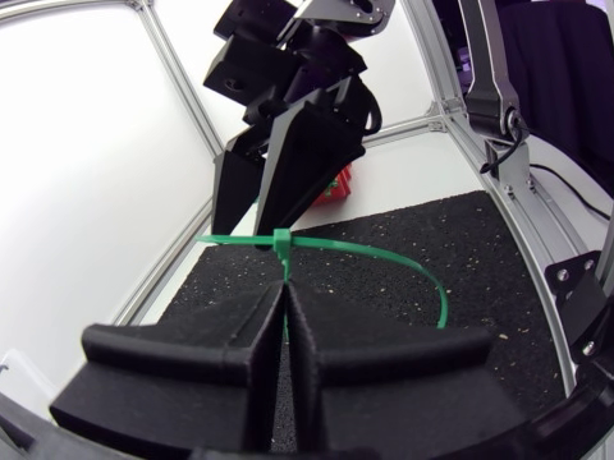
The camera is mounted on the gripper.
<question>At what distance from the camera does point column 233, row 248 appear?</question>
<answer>That's 591 mm.</answer>
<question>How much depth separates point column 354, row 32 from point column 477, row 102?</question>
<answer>Depth difference is 110 mm.</answer>
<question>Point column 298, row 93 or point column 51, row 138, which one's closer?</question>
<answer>Point column 298, row 93 is in front.</answer>
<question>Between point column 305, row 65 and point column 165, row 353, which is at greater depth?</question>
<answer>Point column 305, row 65 is further away.</answer>
